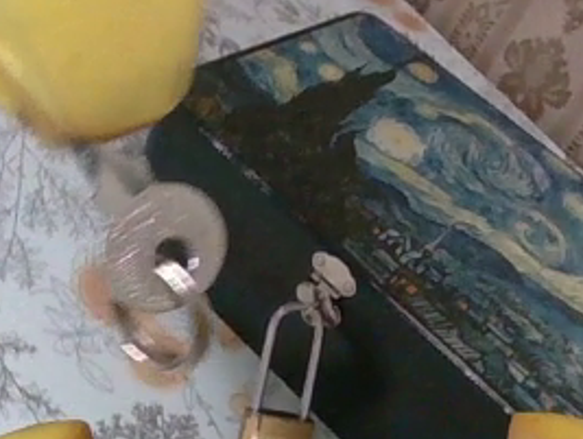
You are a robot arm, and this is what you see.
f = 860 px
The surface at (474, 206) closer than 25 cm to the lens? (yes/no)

No.

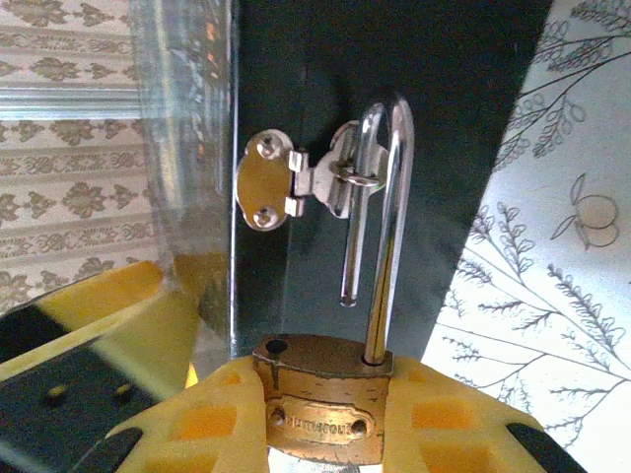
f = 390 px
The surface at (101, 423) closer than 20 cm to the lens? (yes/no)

Yes.

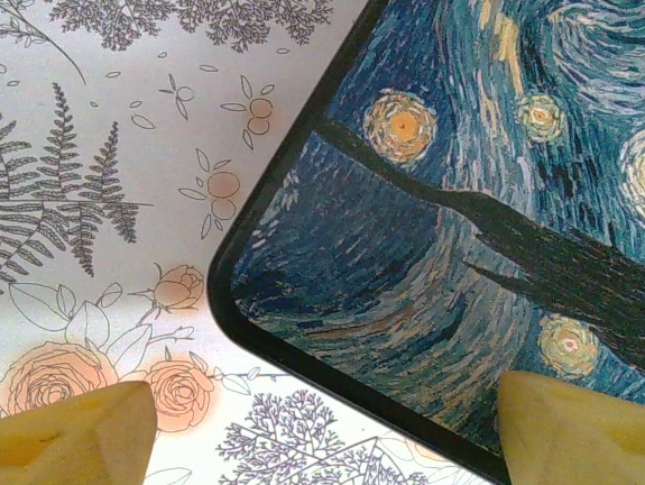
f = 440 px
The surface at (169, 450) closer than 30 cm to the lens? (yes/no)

Yes.

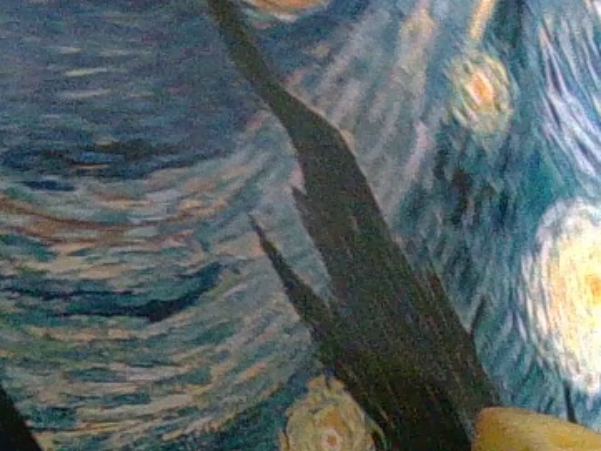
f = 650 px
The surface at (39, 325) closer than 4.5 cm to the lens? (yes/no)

No.

